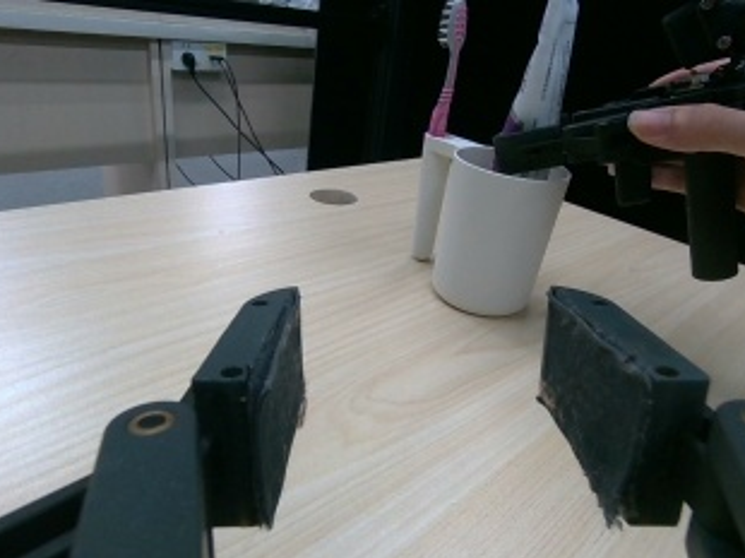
Checking: how far is the pink toothbrush from my camera right now?
[A] 68.7 cm
[B] 36.5 cm
[B]
For my lab report, what is the width of the white cup?
[A] 6.8 cm
[B] 3.9 cm
[A]
Find the distance between the white cup and the camera.
[A] 62.5 cm
[B] 30.8 cm
[B]
